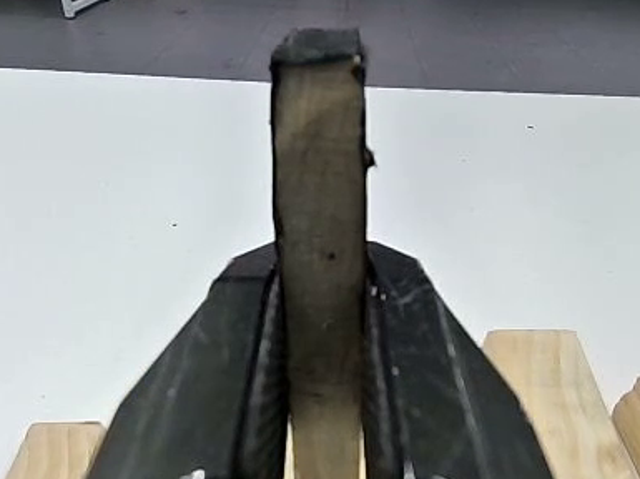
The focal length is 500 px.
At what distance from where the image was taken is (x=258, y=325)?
0.239 ft

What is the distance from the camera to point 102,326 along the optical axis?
0.767 feet

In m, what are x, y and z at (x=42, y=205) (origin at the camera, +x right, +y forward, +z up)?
(-0.167, 0.310, 0.021)

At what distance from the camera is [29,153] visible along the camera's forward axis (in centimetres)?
35.9

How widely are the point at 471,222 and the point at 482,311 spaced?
75 mm

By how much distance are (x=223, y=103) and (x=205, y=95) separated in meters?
0.02

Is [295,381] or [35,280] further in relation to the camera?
[35,280]

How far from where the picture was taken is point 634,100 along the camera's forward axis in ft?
1.45

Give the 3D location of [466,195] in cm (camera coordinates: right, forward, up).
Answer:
(9.5, 32.2, 2.9)

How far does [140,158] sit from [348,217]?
1.039ft

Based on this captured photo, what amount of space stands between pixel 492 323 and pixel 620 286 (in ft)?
0.25

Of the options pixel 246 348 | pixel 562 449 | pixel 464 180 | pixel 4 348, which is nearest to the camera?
pixel 246 348

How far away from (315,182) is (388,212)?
0.789ft

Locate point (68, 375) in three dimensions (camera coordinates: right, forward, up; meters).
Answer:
(-0.103, 0.213, -0.056)

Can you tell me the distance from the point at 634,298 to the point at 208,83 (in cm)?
37.8

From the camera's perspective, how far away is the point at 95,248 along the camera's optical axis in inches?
10.94

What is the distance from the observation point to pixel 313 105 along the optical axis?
70 mm

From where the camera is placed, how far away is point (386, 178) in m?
0.34

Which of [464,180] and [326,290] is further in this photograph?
[464,180]

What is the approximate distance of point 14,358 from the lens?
0.721 feet

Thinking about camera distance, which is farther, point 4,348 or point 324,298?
point 4,348

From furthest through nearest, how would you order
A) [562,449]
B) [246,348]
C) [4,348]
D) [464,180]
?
[464,180] → [4,348] → [562,449] → [246,348]

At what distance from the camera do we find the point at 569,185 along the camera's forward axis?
0.33m
